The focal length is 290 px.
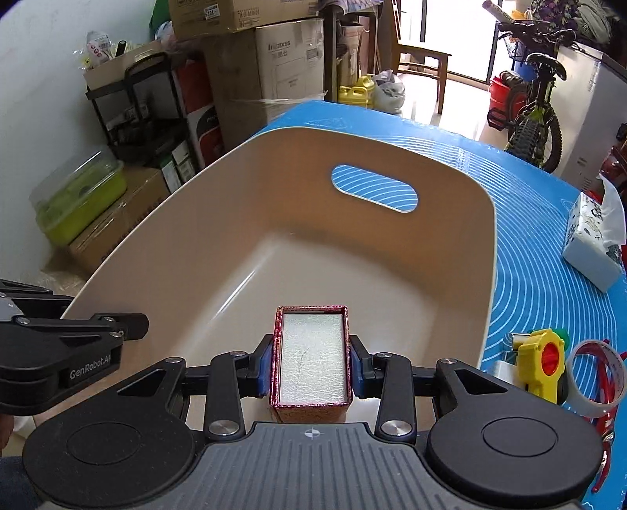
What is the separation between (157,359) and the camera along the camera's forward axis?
22.1 centimetres

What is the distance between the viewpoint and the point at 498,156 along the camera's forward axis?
17.23 inches

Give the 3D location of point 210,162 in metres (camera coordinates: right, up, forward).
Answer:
(-0.430, 0.488, 1.135)

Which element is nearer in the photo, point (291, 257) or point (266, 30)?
point (291, 257)

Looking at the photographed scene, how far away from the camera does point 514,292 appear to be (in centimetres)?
27.0

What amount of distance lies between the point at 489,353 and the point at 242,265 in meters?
0.256

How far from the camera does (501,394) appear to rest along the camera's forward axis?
6.2 centimetres

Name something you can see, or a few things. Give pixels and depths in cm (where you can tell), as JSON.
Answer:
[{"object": "blue measuring mat", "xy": [549, 251], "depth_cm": 30.2}, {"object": "tissue box", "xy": [591, 235]}, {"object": "oval handle cutout", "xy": [374, 188], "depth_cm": 37.4}, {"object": "small red patterned box", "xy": [312, 359], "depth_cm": 11.7}]

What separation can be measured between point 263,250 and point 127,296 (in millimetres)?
156

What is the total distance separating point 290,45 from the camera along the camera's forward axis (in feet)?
2.543

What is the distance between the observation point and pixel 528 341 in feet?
0.619

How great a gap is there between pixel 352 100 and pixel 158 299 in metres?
1.441

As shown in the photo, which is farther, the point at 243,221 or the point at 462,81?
the point at 462,81

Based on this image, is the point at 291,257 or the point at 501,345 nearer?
the point at 501,345

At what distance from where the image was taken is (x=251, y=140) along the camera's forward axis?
0.229 metres

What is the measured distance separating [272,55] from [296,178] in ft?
2.535

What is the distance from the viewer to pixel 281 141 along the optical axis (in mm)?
247

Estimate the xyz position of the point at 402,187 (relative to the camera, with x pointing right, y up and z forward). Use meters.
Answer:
(0.125, 0.122, 0.376)
